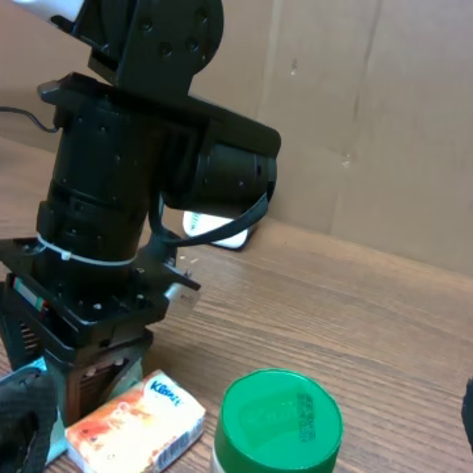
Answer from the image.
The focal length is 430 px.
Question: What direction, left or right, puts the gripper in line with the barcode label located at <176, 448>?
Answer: Left, as far as I can tell.

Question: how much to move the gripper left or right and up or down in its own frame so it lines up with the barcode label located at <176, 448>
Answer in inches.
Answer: It's 2 in to the left and 7 in down in the gripper's frame.

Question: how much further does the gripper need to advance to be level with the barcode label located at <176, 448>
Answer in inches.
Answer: That'd be 5 in.

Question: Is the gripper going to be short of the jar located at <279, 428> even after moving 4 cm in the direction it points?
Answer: yep

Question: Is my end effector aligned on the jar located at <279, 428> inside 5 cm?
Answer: nope

